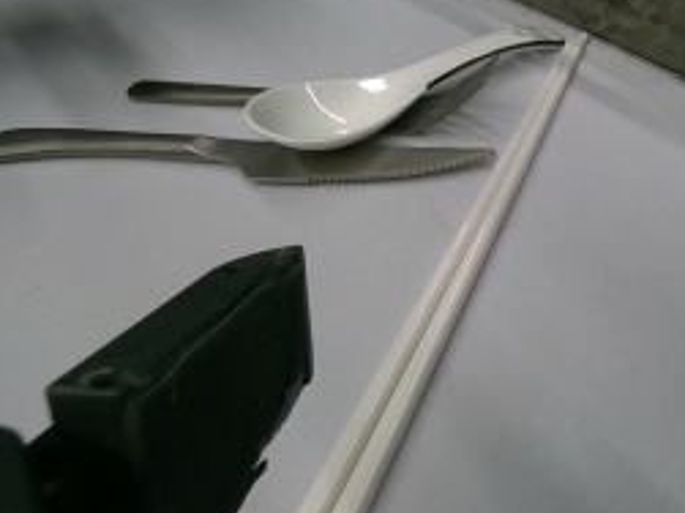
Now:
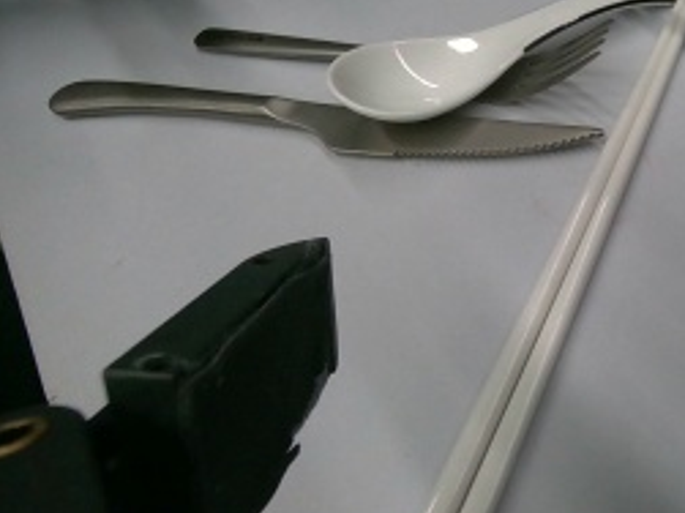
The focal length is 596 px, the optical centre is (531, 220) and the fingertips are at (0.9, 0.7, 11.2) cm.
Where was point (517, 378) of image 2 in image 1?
[407, 363]
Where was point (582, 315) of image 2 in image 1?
[469, 309]
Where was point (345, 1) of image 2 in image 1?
[274, 52]
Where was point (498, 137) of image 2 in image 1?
[402, 161]
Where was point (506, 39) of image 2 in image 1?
[411, 78]
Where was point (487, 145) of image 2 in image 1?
[392, 169]
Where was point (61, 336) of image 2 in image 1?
out of view
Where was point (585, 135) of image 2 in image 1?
[479, 155]
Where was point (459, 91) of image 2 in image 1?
[368, 123]
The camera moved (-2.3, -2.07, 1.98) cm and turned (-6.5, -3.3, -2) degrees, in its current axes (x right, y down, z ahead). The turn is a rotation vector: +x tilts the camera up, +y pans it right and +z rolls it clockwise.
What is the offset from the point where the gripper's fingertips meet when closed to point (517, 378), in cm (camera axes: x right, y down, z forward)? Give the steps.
Match in image 1: (407, 363)
Lens distortion: small
With the camera's turn undone = (407, 363) rotated by (6.5, 3.3, 2) degrees = (441, 288)
Shift in y = 288 - 378 = -90 px
Pixels from centre = 288 - 220 = 68 px
Depth = (focal length * move down - pixels from centre * move ahead) / shift = (596 * (-2.07) - 68 * 1.98) / (-90) = (-1233.72 - 134.64) / (-90) = -1368.36 / (-90) = 15.2 cm
Right of the camera = (x - centre x) * depth / focal length = (517 - 531) * 15.2 / 596 = -0.4 cm
Down from the camera = (y - centre y) * depth / focal length = (378 - 220) * 15.2 / 596 = 4.0 cm
Offset = (right, down, depth) - fingertips = (-0.4, 4.0, 15.2) - (0.9, 0.7, 11.2) = (-1.3, 3.3, 4.0) cm
Would the fingertips close on that exact spot? no
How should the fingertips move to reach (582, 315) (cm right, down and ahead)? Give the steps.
Match in image 1: (469, 309)
Lens distortion: small
With the camera's turn undone = (469, 309) rotated by (6.5, 3.3, 2) degrees = (502, 239)
Shift in x = 502 - 582 = -80 px
Pixels from centre = 502 - 531 = -29 px
Depth = (focal length * move right - pixels from centre * move ahead) / shift = (596 * (-2.3) - (-29) * 1.98) / (-80) = (-1370.8 - (-57.42)) / (-80) = -1313.38 / (-80) = 16.4 cm
Right of the camera = (x - centre x) * depth / focal length = (582 - 531) * 16.4 / 596 = 1.4 cm
Down from the camera = (y - centre y) * depth / focal length = (315 - 220) * 16.4 / 596 = 2.6 cm
Offset = (right, down, depth) - fingertips = (1.4, 2.6, 16.4) - (0.9, 0.7, 11.2) = (0.5, 1.9, 5.2) cm
Would the fingertips close on that exact spot? no
